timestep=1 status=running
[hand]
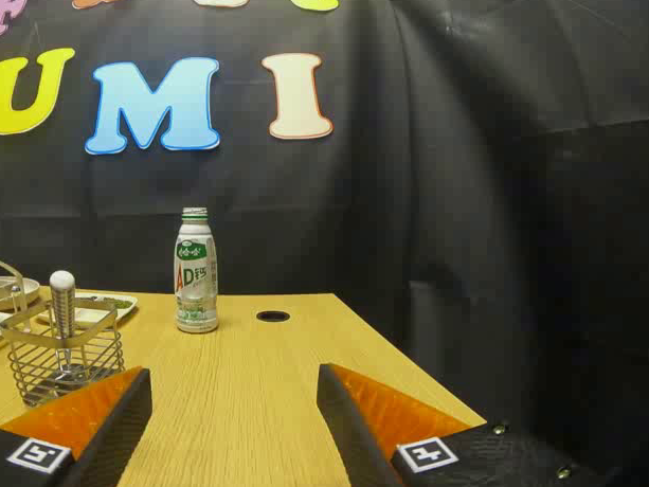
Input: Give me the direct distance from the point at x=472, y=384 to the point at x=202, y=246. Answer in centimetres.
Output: 67.1
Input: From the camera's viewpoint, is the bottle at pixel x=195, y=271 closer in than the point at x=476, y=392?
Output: Yes.
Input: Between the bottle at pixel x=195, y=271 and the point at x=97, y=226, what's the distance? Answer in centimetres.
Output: 45.3
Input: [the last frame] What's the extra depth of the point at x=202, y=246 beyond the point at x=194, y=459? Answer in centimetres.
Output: 27.8
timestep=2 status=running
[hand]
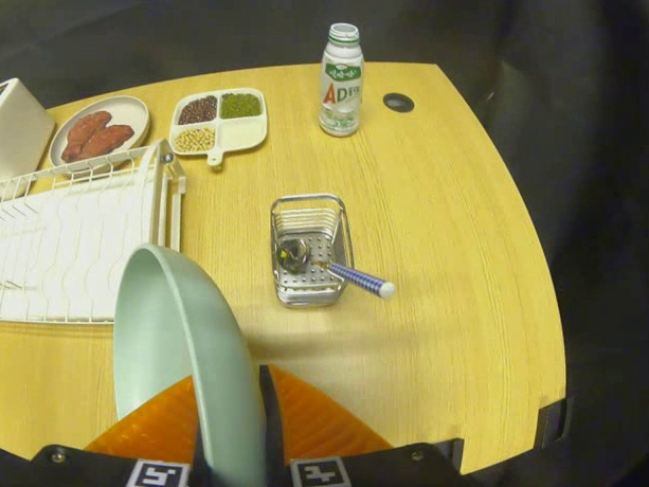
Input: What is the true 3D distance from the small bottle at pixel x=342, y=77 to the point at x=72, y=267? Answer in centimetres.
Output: 46.4
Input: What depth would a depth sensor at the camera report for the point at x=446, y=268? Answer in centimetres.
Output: 41.6
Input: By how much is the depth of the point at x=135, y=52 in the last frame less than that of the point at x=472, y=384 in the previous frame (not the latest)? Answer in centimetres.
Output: 12.9
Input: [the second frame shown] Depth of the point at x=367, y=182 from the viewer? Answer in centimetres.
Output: 47.6
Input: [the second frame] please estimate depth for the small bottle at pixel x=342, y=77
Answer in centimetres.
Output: 39.9
